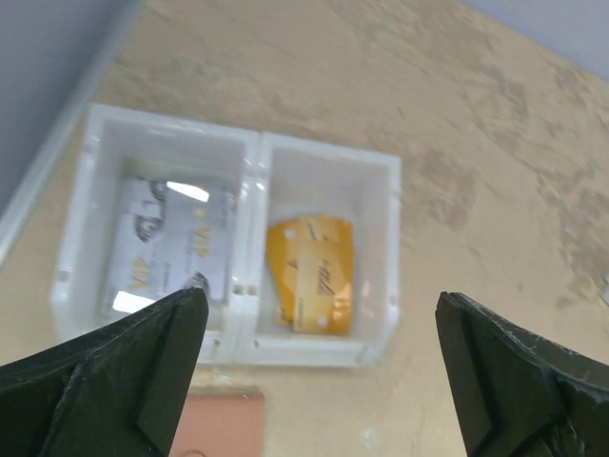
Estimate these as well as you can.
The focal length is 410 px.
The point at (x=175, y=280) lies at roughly thirty-six centimetres from the camera.
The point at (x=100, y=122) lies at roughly thirty centimetres from the camera.
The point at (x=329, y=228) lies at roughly forty centimetres from the camera.
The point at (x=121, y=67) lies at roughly forty centimetres from the camera.
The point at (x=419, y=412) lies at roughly thirty-nine centimetres from the camera.
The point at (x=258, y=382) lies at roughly thirty-six centimetres from the camera.
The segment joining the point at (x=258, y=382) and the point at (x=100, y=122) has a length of twenty-four centimetres.
